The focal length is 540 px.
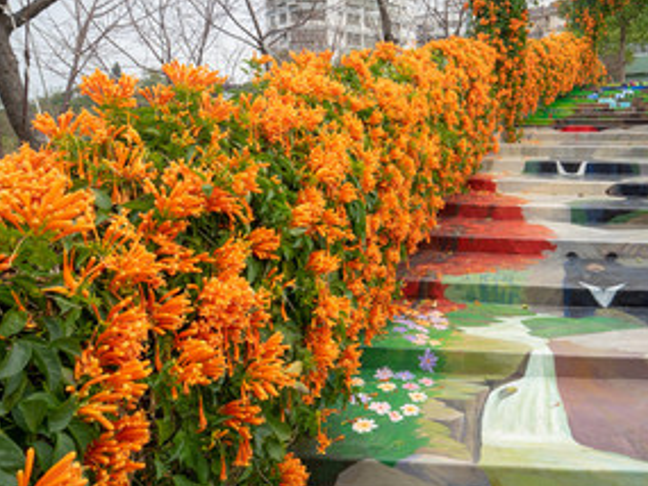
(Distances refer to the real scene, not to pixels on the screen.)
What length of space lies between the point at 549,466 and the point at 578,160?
13.0ft

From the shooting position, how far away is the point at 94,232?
1079mm

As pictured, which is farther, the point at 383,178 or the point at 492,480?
the point at 383,178

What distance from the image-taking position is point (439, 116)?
373 cm

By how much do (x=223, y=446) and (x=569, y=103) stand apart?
10.1m

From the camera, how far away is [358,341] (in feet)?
8.19

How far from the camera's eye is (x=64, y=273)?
0.97 m

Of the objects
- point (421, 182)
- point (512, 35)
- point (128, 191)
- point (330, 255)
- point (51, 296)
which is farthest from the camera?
point (512, 35)

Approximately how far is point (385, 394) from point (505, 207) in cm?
233

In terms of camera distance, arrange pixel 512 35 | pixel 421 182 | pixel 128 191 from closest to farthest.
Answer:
pixel 128 191 < pixel 421 182 < pixel 512 35

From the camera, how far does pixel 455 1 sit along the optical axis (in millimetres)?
9393

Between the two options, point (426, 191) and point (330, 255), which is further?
point (426, 191)

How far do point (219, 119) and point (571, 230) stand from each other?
3.24m

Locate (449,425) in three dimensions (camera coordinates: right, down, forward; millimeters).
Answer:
(547, 763, 2341)

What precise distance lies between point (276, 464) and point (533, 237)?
8.92 feet

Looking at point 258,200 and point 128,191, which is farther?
point 258,200

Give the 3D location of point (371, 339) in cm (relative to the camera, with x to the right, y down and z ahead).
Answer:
(27, 48, 288)

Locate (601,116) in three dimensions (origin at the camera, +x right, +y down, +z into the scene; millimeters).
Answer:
(4346, -1963, 7605)

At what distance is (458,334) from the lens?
9.54ft

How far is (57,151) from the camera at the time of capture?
1.29 metres

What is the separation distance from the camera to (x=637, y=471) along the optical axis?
75.4 inches

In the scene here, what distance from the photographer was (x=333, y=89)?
2183 mm

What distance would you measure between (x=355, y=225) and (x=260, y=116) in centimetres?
61
